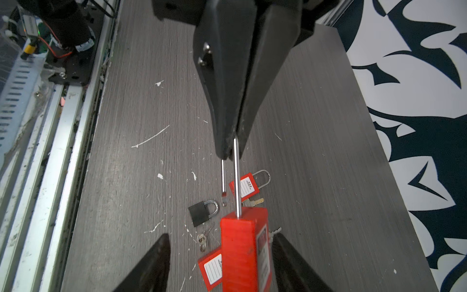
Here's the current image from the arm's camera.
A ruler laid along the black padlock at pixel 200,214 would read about 5.2 cm.
